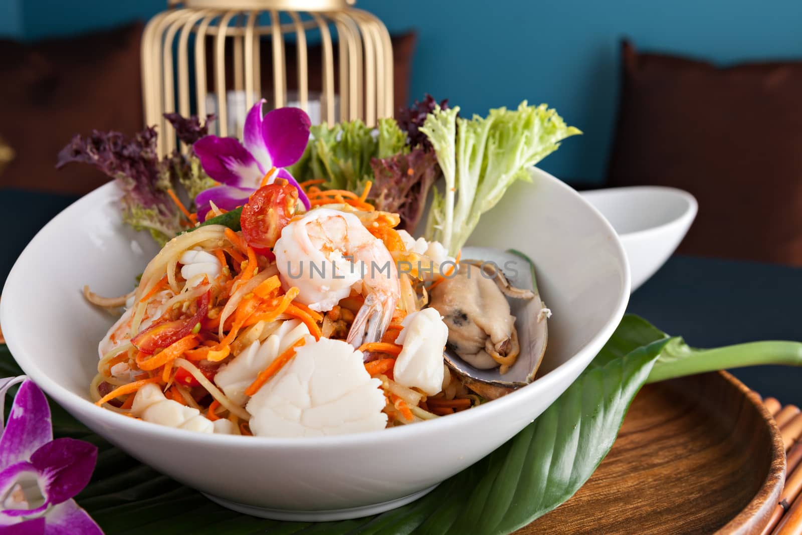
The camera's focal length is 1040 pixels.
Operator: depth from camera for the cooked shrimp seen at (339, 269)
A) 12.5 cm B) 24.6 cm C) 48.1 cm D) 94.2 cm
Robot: C)
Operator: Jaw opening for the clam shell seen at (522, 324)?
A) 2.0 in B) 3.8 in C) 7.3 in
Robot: A)
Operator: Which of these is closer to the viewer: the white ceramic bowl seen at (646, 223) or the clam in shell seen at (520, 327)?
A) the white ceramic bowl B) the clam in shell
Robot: B)
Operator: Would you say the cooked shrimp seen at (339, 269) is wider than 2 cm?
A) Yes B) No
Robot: A)
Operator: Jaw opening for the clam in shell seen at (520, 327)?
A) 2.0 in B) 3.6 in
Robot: A)
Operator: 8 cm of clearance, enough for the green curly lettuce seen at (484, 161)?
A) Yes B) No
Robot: A)
